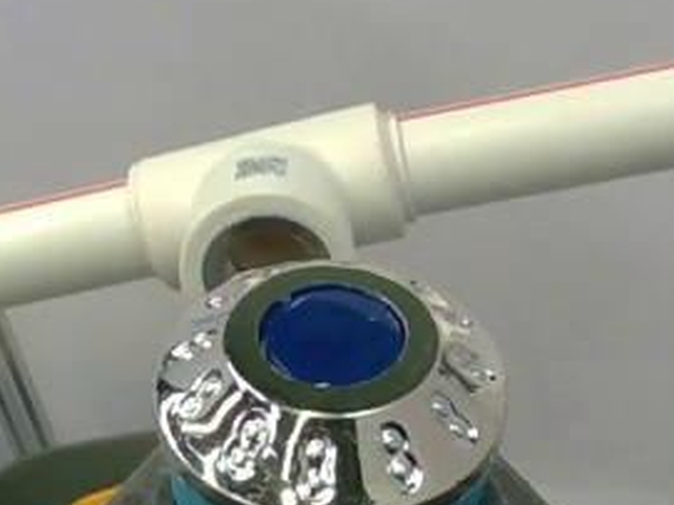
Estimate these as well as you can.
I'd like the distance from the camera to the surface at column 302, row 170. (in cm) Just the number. 21.4
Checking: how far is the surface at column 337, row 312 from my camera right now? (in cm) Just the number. 11.1
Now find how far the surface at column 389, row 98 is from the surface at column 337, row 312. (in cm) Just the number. 54.4
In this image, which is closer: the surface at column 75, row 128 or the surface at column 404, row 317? surface at column 404, row 317
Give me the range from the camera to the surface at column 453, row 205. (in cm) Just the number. 23.8
